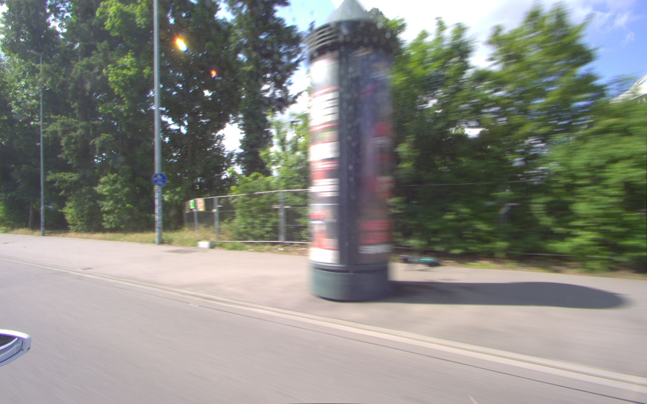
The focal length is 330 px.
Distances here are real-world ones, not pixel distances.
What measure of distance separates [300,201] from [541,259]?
750 cm

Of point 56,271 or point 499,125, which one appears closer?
point 56,271

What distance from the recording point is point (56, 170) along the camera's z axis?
25602mm

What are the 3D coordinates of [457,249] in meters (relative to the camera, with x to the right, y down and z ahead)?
(3.92, 1.16, 9.71)

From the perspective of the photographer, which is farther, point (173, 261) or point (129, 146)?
point (129, 146)

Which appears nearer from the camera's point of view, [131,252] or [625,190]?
[625,190]

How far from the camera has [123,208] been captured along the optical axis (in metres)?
20.1

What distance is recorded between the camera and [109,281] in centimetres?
748

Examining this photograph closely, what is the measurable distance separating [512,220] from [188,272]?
9.25 m

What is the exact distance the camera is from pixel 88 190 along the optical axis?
71.4ft

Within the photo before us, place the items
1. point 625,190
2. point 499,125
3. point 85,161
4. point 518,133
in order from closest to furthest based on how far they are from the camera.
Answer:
1. point 625,190
2. point 518,133
3. point 499,125
4. point 85,161

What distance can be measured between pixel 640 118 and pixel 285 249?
32.2ft

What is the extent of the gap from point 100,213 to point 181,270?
17.9 metres

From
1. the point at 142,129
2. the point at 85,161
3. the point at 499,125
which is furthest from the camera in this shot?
the point at 85,161

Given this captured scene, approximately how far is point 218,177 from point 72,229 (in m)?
10.1

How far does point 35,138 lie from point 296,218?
24943mm

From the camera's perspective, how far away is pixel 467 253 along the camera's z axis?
28.8 ft

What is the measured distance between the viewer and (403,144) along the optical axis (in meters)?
10.7

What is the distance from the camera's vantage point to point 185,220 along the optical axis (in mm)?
19312

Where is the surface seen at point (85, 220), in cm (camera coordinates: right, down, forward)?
(-1607, 78, 2230)

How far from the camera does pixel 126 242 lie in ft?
52.3

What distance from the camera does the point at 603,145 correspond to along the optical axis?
292 inches

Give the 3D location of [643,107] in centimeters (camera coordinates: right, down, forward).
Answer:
(744, -226, 769)
